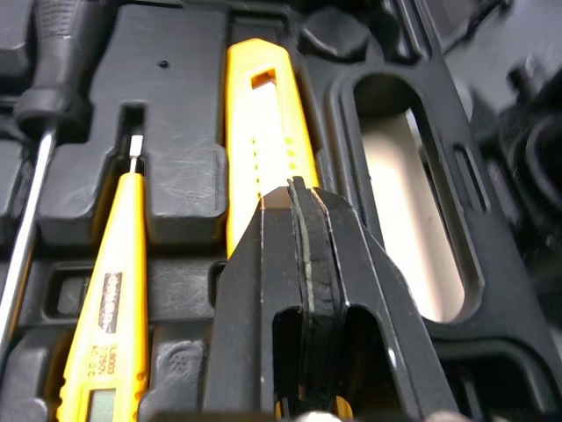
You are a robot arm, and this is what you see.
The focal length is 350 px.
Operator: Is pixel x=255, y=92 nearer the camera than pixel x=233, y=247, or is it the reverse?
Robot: pixel x=233, y=247
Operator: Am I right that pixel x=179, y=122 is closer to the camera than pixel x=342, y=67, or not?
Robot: yes
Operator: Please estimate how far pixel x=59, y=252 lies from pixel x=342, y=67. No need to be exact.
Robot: 110 millimetres
